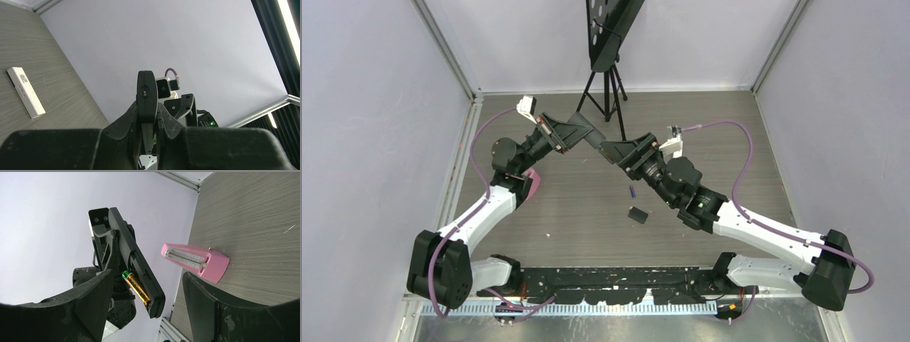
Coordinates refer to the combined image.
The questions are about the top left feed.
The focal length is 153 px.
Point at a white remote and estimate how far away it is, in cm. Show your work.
Location: (25, 92)
Opposite edges: (13, 66), (39, 116)
Size in the image = √((39 - 13)² + (116 - 66)²) = 56 px
True size ≈ 15.4 cm
Depth = focal length · true size / size in the image = 153 · 15.4 / 56 = 42.1 cm
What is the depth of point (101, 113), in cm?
80.5
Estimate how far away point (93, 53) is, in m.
0.779
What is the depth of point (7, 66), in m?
0.433
